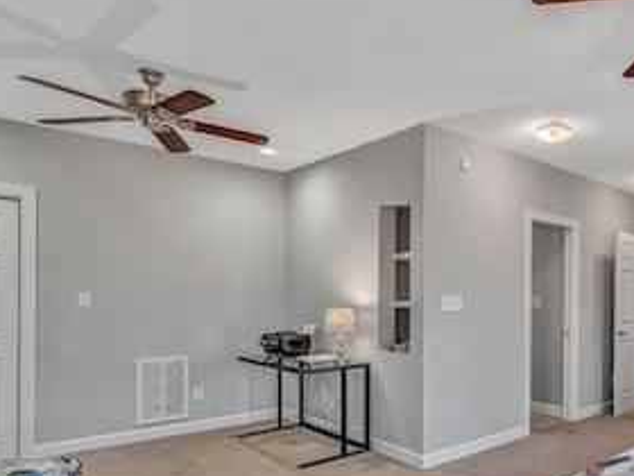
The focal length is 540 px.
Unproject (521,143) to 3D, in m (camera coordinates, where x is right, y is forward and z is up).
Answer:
(1.66, 4.15, 0.77)

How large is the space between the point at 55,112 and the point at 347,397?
293cm

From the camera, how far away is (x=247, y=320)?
5515mm

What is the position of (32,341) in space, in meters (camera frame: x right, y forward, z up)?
(-1.97, 4.73, -0.82)

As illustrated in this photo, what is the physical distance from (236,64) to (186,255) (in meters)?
2.40

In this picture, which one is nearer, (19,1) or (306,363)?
(19,1)

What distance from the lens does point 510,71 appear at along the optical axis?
2880 mm

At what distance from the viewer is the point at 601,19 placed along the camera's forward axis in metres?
2.23

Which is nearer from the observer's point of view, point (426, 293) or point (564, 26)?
point (564, 26)

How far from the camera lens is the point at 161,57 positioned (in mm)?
3334

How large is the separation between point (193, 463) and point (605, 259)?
4205 millimetres

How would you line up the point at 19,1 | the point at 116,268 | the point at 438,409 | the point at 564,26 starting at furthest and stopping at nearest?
the point at 116,268
the point at 438,409
the point at 19,1
the point at 564,26

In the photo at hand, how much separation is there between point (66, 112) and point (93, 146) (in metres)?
0.56

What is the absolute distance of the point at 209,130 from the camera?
3.90 m

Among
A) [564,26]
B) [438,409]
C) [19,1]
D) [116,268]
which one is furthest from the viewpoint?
[116,268]

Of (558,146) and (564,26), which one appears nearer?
(564,26)

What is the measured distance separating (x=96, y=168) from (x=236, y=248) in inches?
48.5

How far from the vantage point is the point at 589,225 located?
4913 mm

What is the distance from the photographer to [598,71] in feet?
8.94

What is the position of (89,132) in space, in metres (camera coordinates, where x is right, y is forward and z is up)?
(-1.60, 4.98, 0.76)

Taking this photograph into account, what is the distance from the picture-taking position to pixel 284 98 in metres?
3.73

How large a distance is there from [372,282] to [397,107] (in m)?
1.43

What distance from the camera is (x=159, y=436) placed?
504 centimetres
